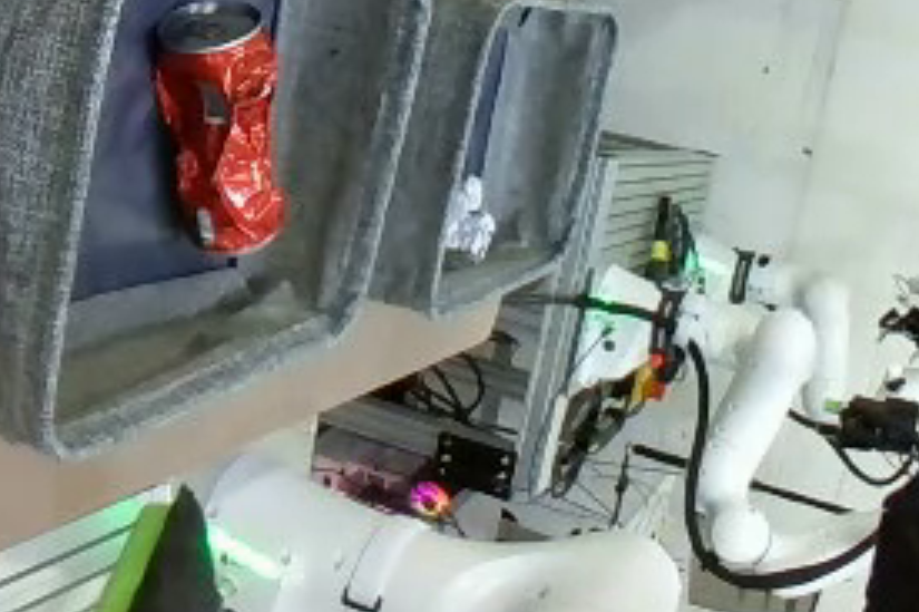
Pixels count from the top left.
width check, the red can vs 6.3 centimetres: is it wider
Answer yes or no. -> no
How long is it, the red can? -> 13 centimetres
